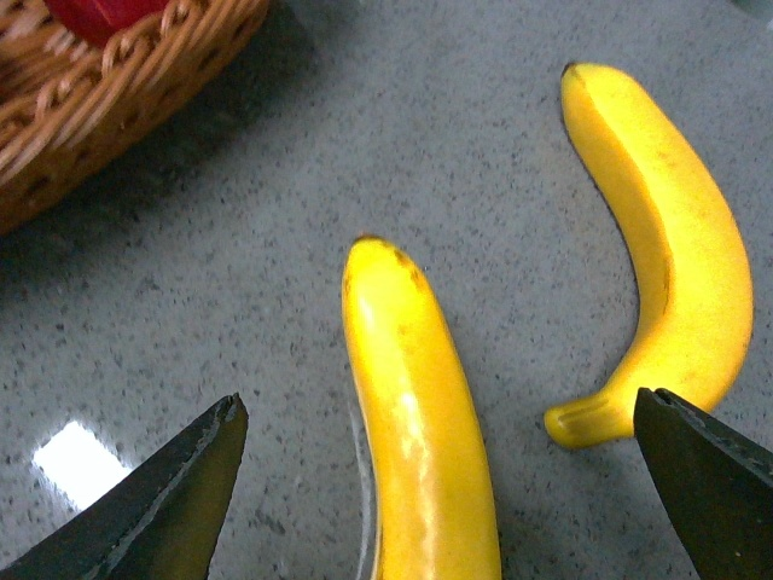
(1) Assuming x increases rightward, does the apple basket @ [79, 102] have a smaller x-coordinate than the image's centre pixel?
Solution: yes
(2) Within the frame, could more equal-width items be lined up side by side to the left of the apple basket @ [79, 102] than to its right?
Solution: no
